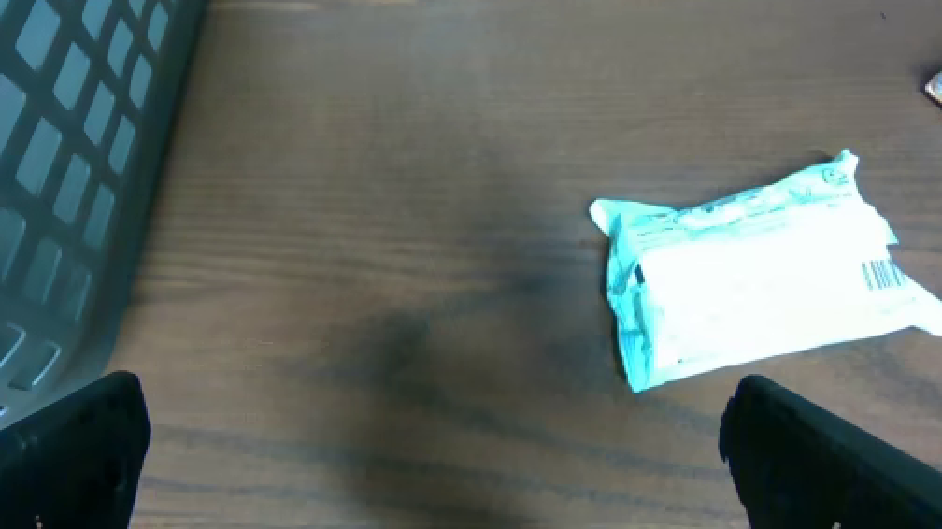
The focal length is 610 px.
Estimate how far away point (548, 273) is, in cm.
27.2
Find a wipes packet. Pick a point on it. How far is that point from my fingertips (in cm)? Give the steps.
Where the fingertips would meet: at (425, 408), depth ≈ 9.5 cm
Wipes packet: at (756, 275), depth ≈ 23.8 cm
Forward = object depth − fingertip depth = 23.8 − 9.5 = 14.3 cm
Right of the fingertips ≈ 12.9 cm
Down from the fingertips ≈ -0.1 cm
Straight-line distance = √(forward² + right² + down²) = √(14.3² + 12.9² + (-0.1)²) = 19.3 cm
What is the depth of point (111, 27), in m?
0.256
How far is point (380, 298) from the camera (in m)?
0.275
